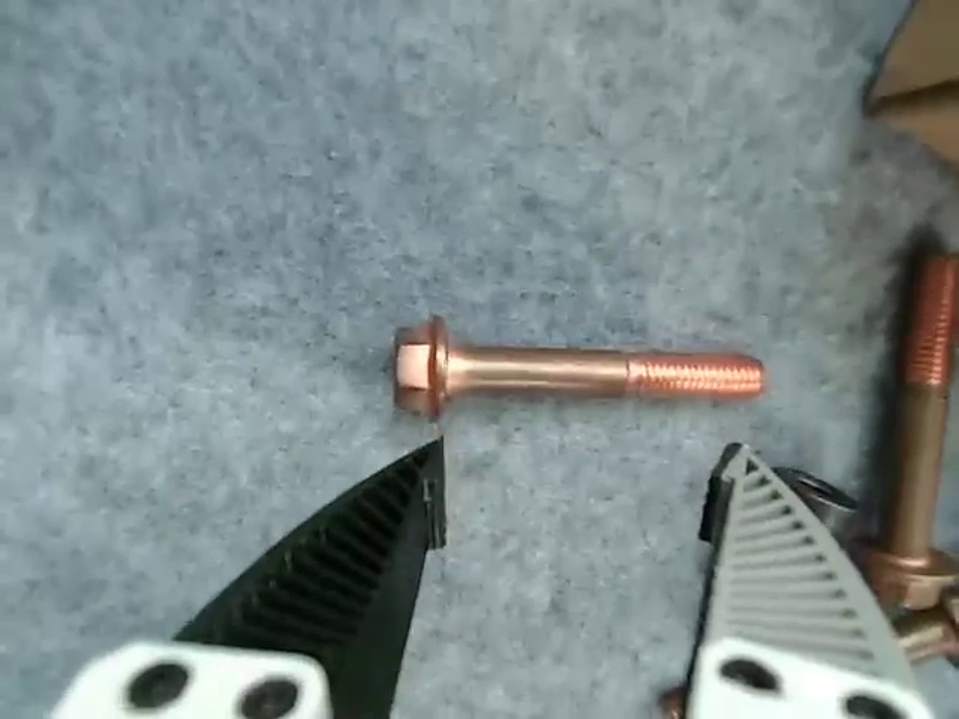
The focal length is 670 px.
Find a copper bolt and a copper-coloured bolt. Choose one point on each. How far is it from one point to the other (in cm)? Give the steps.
Copper bolt: at (438, 370), depth: about 12.7 cm
Copper-coloured bolt: at (907, 572), depth: about 14.1 cm
Difference in the image plane: about 10.5 cm
Depth difference = 14.1 - 12.7 = 1.4 cm
Total distance = sqrt(difference in the image plane^2 + depth difference^2) = sqrt(10.5^2 + 1.4^2) = 10.6 cm
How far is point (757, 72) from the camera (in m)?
0.13
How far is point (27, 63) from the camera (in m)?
0.12
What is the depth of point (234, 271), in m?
0.13
